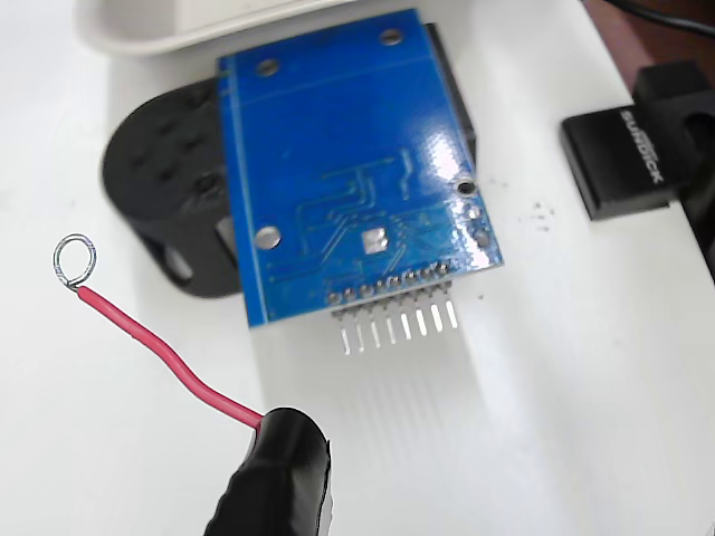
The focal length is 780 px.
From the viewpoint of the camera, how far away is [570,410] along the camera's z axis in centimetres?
30.1

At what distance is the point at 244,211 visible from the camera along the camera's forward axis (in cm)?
26.8

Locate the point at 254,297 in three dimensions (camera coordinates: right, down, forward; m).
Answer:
(-0.041, 0.009, 0.253)

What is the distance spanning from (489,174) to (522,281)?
56mm

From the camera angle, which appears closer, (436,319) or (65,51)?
(436,319)

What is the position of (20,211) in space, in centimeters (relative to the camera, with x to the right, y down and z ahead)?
(-19.1, -3.2, 36.9)

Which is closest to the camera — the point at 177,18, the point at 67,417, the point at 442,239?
the point at 442,239

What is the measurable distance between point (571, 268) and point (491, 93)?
4.04 inches

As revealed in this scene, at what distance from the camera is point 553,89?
0.371m

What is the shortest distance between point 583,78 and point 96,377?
0.281 m

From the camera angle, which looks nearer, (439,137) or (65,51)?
(439,137)

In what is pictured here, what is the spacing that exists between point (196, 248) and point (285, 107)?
65 millimetres

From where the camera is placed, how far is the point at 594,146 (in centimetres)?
34.0

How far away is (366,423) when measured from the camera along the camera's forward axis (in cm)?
30.7

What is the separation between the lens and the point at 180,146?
288mm

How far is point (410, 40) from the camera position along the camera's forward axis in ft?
0.965

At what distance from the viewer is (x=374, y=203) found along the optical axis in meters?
0.263

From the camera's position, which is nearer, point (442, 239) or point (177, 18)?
point (442, 239)

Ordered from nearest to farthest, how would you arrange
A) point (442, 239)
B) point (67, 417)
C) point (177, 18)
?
point (442, 239) → point (67, 417) → point (177, 18)

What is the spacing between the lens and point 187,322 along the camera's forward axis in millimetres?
333

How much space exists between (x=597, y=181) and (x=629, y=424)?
10.9 centimetres

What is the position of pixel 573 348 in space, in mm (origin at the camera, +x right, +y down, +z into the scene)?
(82, 33, 312)

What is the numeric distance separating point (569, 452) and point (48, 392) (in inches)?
9.15
